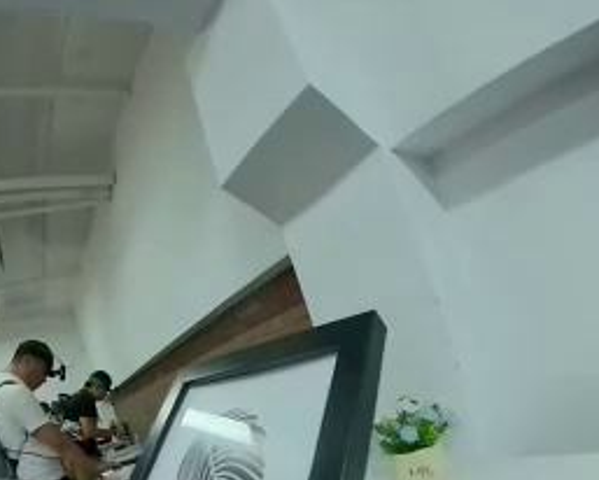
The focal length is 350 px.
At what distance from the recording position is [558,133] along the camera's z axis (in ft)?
2.230

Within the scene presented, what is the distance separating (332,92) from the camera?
793mm

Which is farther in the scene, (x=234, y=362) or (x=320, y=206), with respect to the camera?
(x=320, y=206)

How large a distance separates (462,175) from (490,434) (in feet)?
2.070

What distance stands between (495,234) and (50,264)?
4.619 m

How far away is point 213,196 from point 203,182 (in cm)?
10.8

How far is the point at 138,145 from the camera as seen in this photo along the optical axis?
7.391 feet

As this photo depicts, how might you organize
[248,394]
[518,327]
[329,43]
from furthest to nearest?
[329,43] > [518,327] > [248,394]

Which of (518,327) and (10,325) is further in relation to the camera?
(10,325)

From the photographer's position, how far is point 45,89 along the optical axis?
6.607 feet

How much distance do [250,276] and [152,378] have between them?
2067 mm

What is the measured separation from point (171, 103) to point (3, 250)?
2920 mm

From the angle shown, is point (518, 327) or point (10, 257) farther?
point (10, 257)

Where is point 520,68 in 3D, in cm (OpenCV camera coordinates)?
(41.0, -35.7, 62.6)

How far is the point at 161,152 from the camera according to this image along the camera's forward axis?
196.9 cm

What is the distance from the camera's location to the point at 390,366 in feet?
2.545

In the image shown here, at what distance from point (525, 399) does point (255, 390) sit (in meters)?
0.824

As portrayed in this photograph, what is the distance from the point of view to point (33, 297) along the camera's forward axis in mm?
4147

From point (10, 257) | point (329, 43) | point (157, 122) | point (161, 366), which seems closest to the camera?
point (329, 43)

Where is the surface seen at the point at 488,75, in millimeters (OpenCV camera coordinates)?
(355, -341, 656)

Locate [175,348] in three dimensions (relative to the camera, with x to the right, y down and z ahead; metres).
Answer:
(-0.874, 0.716, 2.316)

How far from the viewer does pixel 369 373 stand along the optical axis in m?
0.128

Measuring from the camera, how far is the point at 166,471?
0.141 m
